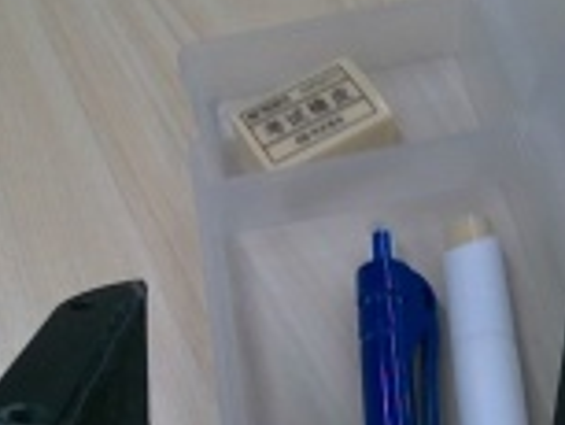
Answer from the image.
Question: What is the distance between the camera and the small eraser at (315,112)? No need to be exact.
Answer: 19 cm

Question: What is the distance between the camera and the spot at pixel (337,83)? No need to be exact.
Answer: 19 cm

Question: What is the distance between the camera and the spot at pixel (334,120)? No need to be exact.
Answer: 19 cm

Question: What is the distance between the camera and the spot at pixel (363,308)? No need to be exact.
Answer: 16 cm

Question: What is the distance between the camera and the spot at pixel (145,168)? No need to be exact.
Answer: 20 cm

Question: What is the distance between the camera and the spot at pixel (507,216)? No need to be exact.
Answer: 18 cm

